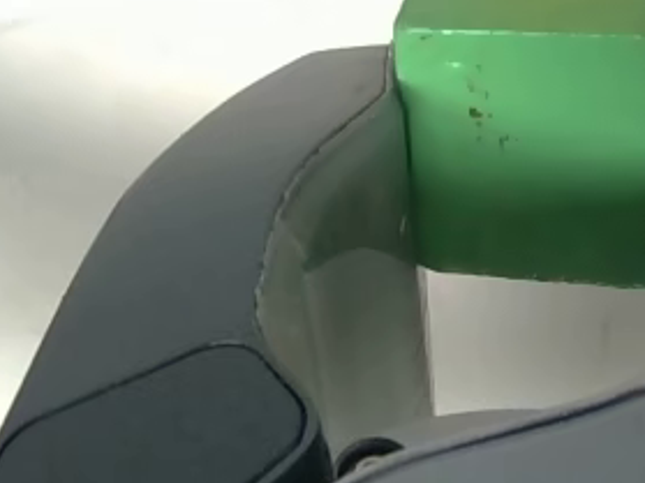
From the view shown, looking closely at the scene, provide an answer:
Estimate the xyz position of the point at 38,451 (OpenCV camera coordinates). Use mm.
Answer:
(-22, 16, 74)

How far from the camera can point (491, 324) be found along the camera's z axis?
33.7 centimetres

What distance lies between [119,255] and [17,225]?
0.29 meters

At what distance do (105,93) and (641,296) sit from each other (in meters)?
0.20

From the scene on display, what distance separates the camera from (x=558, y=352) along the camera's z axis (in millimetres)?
338

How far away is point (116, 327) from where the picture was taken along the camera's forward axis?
3.24 inches

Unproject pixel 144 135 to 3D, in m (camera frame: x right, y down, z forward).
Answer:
(-0.062, -0.038, 0.322)

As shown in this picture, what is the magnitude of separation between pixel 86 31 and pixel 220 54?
46 mm

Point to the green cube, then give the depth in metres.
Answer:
(555,128), 0.105 metres

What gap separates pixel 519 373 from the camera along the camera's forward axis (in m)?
0.35

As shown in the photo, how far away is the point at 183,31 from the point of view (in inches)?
11.49

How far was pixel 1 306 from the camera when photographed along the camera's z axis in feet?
1.30

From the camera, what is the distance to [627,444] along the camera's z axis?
60mm

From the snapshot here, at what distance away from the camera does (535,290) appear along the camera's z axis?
1.058 ft
